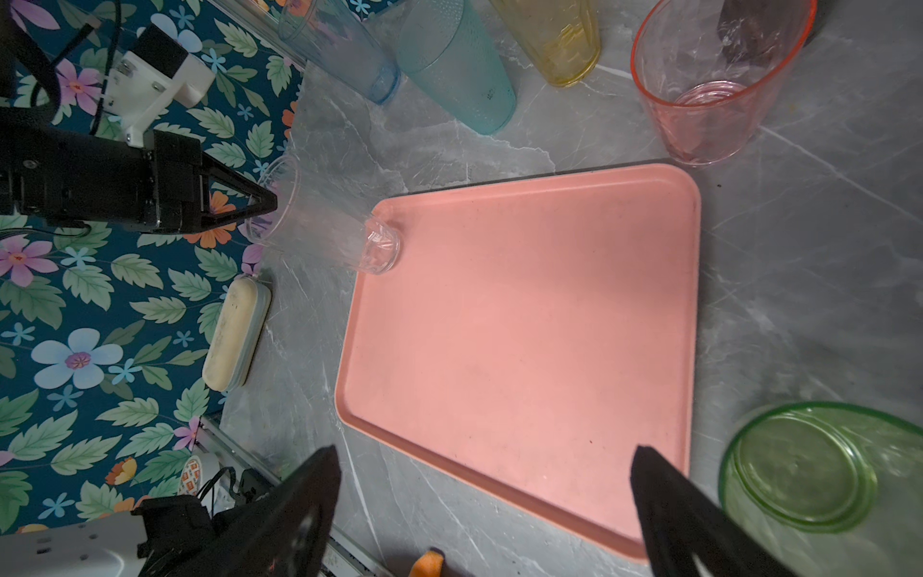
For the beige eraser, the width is 0.072 m.
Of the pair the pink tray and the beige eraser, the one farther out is the beige eraser.
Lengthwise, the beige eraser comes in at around 0.182 m.
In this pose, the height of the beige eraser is 0.050 m.
